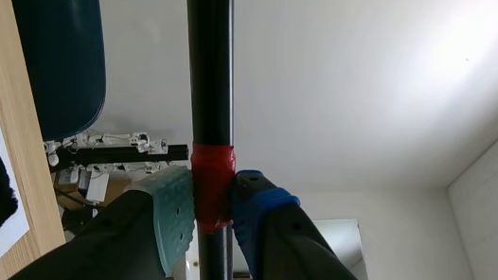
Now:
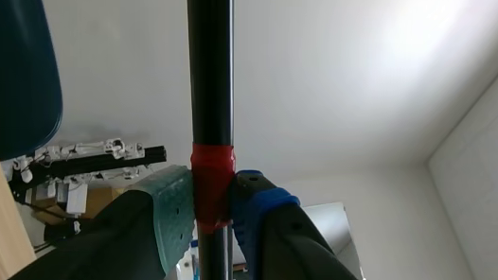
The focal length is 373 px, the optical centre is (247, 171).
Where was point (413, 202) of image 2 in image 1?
[429, 228]
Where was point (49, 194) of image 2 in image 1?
[72, 180]
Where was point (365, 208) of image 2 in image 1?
[380, 228]
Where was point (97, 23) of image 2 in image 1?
[138, 20]
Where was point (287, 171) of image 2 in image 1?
[305, 183]
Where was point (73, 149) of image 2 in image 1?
[100, 139]
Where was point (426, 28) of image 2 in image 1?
[460, 54]
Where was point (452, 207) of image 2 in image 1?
[468, 237]
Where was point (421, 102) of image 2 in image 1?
[448, 127]
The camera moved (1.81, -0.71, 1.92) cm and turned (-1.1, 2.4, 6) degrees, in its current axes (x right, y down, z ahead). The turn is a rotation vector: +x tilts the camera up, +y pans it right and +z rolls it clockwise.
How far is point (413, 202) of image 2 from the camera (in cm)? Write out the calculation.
In image 1: (429, 228)
Lens distortion: small
Corrected for the turn = (429, 228) rotated by (1.1, -2.4, -6) degrees = (414, 202)
Shift in x = 414 - 413 = 1 px, too small to triangulate
Estimated depth ≈ 265.5 cm
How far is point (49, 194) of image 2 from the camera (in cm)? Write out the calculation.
In image 1: (72, 180)
Lens distortion: small
Corrected for the turn = (72, 180) rotated by (1.1, -2.4, -6) degrees = (54, 192)
Shift in x = 54 - 49 = 5 px, too small to triangulate
Estimated depth ≈ 200.6 cm
